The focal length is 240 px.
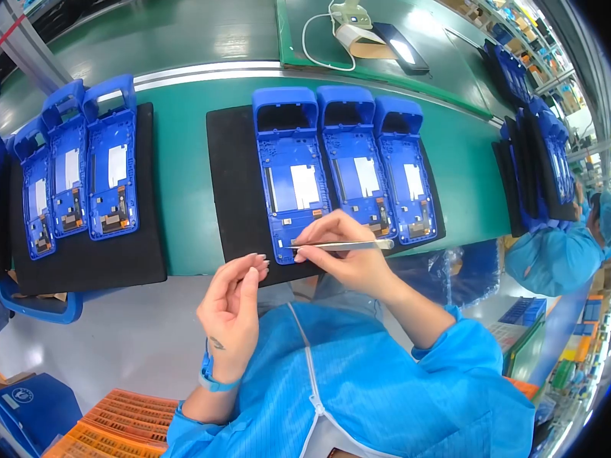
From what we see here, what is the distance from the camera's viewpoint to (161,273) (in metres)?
0.24

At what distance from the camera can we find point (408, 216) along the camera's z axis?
32.4cm

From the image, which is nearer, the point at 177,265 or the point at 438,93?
the point at 177,265

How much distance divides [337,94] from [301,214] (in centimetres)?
17.0

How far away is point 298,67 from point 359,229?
0.948 ft

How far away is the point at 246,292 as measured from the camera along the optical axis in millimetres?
220

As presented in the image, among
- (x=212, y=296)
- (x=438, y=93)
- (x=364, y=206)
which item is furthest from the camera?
(x=438, y=93)

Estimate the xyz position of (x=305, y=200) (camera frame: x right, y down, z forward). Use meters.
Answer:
(0.000, -0.036, 0.292)

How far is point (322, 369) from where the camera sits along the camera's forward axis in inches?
9.93

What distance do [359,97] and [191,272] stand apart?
0.32 meters

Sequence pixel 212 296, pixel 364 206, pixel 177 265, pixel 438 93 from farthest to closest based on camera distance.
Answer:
pixel 438 93 → pixel 364 206 → pixel 177 265 → pixel 212 296

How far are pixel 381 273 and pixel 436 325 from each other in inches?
5.29

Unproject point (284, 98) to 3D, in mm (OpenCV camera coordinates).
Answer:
(-23, -159, 256)

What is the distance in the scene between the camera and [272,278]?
11.64 inches

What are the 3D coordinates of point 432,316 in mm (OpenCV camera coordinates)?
(172, 117, 267)

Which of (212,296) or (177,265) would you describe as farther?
(177,265)

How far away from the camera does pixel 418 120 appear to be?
32.1cm

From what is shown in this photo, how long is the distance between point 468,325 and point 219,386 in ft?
1.12

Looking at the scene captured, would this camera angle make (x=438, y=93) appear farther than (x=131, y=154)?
Yes

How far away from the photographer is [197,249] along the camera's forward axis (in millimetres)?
263

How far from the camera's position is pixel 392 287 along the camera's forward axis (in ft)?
0.82

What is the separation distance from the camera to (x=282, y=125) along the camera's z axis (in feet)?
1.02

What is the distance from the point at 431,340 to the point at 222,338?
0.928 ft
